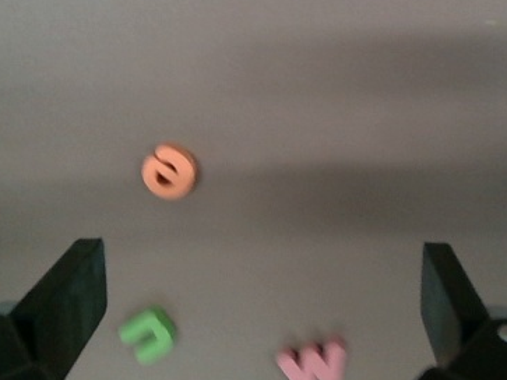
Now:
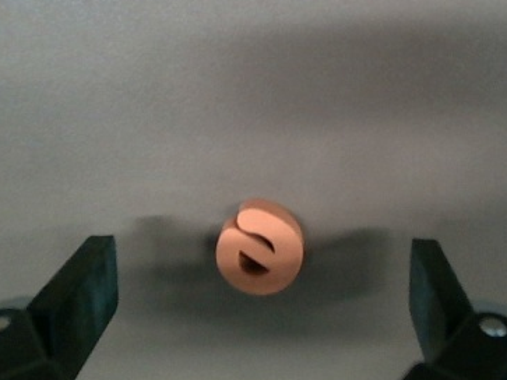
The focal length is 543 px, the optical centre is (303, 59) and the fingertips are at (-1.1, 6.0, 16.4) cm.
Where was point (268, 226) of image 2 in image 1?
[174, 157]
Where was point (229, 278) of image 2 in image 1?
[149, 185]
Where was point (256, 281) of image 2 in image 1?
[164, 189]
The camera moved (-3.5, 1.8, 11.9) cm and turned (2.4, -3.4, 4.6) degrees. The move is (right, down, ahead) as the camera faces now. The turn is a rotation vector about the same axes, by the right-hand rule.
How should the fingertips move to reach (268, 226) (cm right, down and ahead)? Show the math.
In image 1: (174, 157)
Lens distortion: small
Without the rotation = (174, 157) rotated by (-2.4, 3.4, -4.6) degrees = (216, 188)
Shift in x = 216 − 268 = -52 px
Pixels from centre = 216 − 303 = -87 px
Depth = (focal length × move right − pixels from centre × move ahead) ÷ shift = (543 × (-3.5) − (-87) × 11.9) ÷ (-52) = (-1900.5 − (-1035.3)) ÷ (-52) = -865.2 ÷ (-52) = 16.6 cm
Right of the camera = (x − centre x) × depth ÷ focal length = (268 − 303) × 16.6 ÷ 543 = -1.1 cm
Down from the camera = (y − centre y) × depth ÷ focal length = (226 − 59) × 16.6 ÷ 543 = 5.1 cm
Offset = (right, down, depth) − fingertips = (-1.1, 5.1, 16.6) − (-1.1, 6.0, 16.4) = (0.0, -0.9, 0.2) cm
Between the fingers? yes
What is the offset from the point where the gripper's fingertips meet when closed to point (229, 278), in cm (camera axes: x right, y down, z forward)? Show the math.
In image 1: (149, 185)
Lens distortion: small
Without the rotation = (149, 185) rotated by (-2.4, 3.4, -4.6) degrees = (193, 218)
Shift in y = 218 − 278 = -60 px
Pixels from centre = 218 − 59 = 159 px
Depth = (focal length × move down − pixels from centre × move ahead) ÷ shift = (543 × 1.8 − 159 × 11.9) ÷ (-60) = (977.4 − 1892.1) ÷ (-60) = -914.7 ÷ (-60) = 15.2 cm
Right of the camera = (x − centre x) × depth ÷ focal length = (229 − 303) × 15.2 ÷ 543 = -2.1 cm
Down from the camera = (y − centre y) × depth ÷ focal length = (278 − 59) × 15.2 ÷ 543 = 6.1 cm
Offset = (right, down, depth) − fingertips = (-2.1, 6.1, 15.2) − (-1.1, 6.0, 16.4) = (-1.0, 0.1, -1.2) cm
Between the fingers? yes
